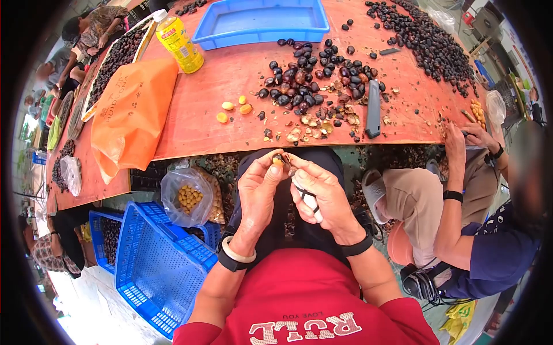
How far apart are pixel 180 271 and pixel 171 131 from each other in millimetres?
560

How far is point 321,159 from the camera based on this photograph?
370mm

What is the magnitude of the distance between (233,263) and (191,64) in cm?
46.5

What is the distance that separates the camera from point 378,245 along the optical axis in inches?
27.18

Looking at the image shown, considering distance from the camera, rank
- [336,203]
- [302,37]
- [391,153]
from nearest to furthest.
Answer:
[336,203], [302,37], [391,153]

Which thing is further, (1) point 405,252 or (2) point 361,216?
(1) point 405,252

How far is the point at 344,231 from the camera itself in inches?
10.09

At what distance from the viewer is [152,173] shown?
2.118 ft

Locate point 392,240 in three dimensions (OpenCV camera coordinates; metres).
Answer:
(0.532, 0.341, 0.678)

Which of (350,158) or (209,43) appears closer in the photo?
(209,43)

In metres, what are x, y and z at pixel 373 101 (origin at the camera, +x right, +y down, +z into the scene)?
(0.208, -0.153, 0.340)

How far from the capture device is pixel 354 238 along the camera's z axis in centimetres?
25.5

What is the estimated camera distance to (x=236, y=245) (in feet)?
0.88

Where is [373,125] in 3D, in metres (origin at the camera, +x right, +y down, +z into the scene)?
(0.198, -0.094, 0.337)

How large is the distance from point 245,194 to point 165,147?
256mm

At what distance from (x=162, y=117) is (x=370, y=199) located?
794mm

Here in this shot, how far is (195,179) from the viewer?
0.53 metres

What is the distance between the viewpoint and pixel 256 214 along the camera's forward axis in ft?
0.85

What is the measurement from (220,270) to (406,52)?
0.80m

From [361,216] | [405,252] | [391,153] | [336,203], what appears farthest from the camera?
[391,153]

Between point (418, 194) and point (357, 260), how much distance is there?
0.20 m

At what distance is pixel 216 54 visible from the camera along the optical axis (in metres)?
0.39
